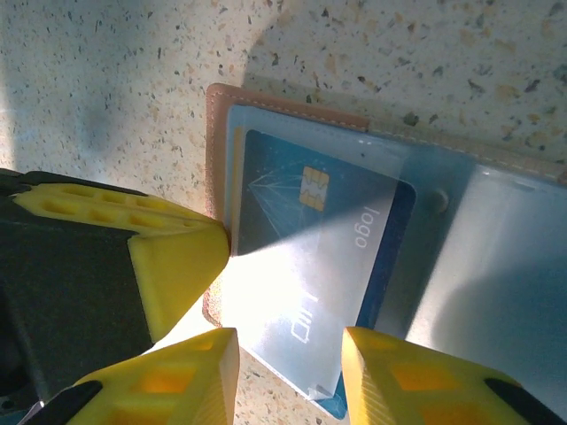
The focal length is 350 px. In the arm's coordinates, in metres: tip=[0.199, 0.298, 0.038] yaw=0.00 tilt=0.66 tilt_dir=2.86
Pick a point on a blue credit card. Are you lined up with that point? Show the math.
Blue credit card: pixel (318, 247)
Where the gripper would land, going straight down: (327, 312)
Error right in the picture ≈ -0.004 m
Error up in the picture ≈ 0.021 m
Picture right, in the arm's axes = (cos(yaw), sin(yaw)) = (cos(0.00), sin(0.00)) = (1.000, 0.000)
Picture up, in the arm's axes = (-sin(yaw), cos(yaw)) = (0.000, 1.000)
Move = error right · picture right + error up · picture up = -0.004 · (1.000, 0.000) + 0.021 · (0.000, 1.000) = (-0.004, 0.021) m
New position = tip + move = (0.199, 0.298) + (-0.004, 0.021) = (0.195, 0.319) m
Length of the move = √((-0.004)² + 0.021²) = 0.021 m
Lined up (within 0.02 m)? 0.021 ≥ 0.02, so no
